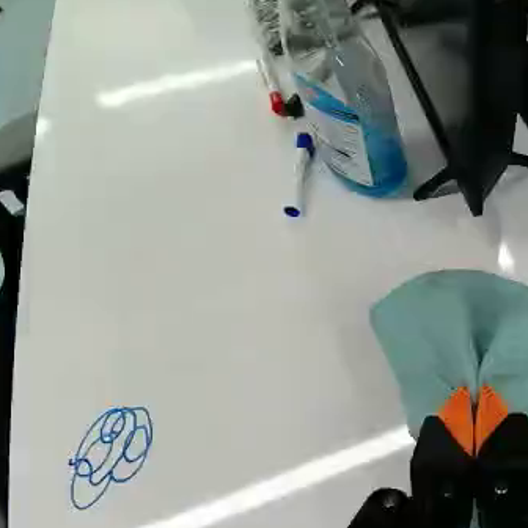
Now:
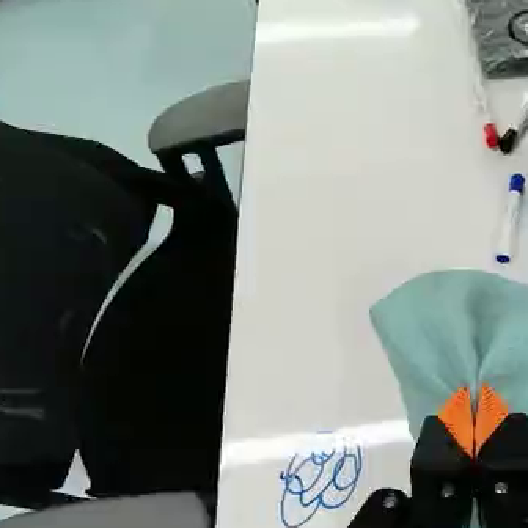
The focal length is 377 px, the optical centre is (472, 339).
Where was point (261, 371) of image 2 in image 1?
[47, 368]
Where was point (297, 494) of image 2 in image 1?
[87, 475]
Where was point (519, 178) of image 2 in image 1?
[305, 136]
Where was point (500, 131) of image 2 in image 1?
[285, 97]
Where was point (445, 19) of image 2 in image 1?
[234, 12]
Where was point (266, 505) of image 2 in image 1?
[56, 494]
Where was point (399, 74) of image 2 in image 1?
[188, 68]
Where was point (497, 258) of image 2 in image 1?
[286, 212]
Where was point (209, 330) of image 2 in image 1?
hidden
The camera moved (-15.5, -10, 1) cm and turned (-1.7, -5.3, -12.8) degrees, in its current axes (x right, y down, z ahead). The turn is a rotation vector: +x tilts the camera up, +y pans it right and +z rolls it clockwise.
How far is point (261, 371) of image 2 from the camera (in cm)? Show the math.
Same point in image 1: (47, 368)
Lens distortion: too large to triangulate
Estimated depth: about 36.8 cm
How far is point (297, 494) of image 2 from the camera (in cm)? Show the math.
Same point in image 1: (87, 475)
Lens distortion: too large to triangulate
Estimated depth: about 32.7 cm
